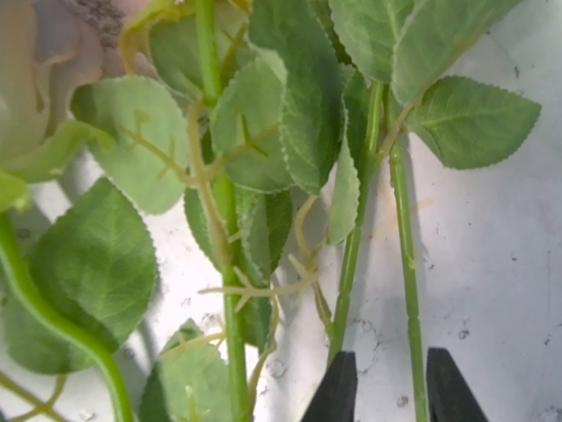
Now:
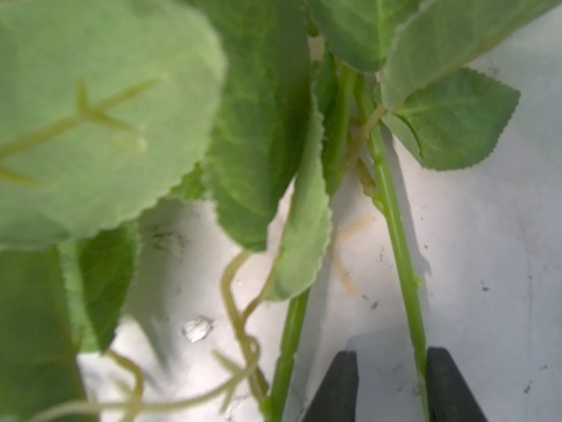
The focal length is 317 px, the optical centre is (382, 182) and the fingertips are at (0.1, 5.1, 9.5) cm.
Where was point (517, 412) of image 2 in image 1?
[538, 360]
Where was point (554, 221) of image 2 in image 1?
out of view
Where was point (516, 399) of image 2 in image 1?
[538, 349]
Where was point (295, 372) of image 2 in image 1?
[350, 310]
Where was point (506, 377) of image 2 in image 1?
[530, 330]
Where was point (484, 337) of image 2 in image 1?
[514, 297]
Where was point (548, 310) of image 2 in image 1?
out of view
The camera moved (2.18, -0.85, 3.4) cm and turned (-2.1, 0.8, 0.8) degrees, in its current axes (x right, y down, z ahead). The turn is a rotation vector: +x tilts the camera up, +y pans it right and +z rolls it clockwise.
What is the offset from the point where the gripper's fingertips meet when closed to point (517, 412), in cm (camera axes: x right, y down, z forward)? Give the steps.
Same point in image 1: (538, 360)
Lens distortion: small
Without the rotation = (538, 360) rotated by (2.1, -0.8, -0.8) degrees = (532, 342)
Disparity in y = 342 - 412 = -70 px
Pixels from centre = 342 - 182 = 160 px
Depth = (focal length * move down - pixels from centre * move ahead) / disparity = (317 * (-0.85) - 160 * 3.4) / (-70) = (-269.45 - 544) / (-70) = -813.45 / (-70) = 11.6 cm
Right of the camera ~ 4.9 cm
Down from the camera ~ 7.8 cm
From the fingertips = (right, down, depth) - fingertips = (4.9, 7.8, 11.6) - (0.1, 5.1, 9.5) = (4.8, 2.7, 2.1) cm
Between the fingers? no
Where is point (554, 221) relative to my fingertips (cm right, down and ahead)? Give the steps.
Same point in image 1: out of view, so can't triangulate
Depth ~ 11.6 cm
Right of the camera = (x - centre x) * depth / focal length = (554 - 382) * 11.6 / 317 = 6.3 cm
Down from the camera = (y - centre y) * depth / focal length = (221 - 182) * 11.6 / 317 = 1.4 cm
From the fingertips = (right, down, depth) - fingertips = (6.3, 1.4, 11.6) - (0.1, 5.1, 9.5) = (6.2, -3.7, 2.1) cm
Between the fingers? no
